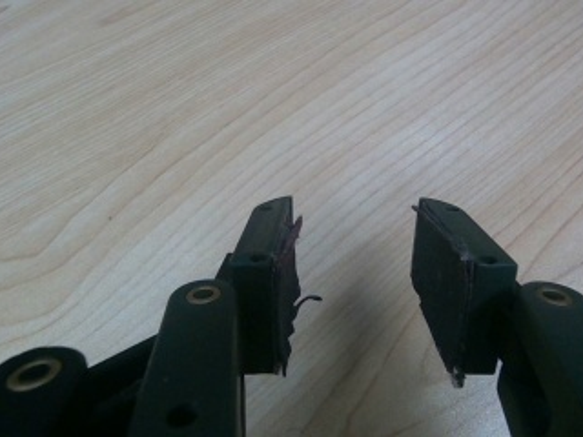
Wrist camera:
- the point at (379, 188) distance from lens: 14.6cm
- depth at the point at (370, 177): 14.9cm
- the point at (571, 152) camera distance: 14.1cm
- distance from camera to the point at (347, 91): 16.8cm
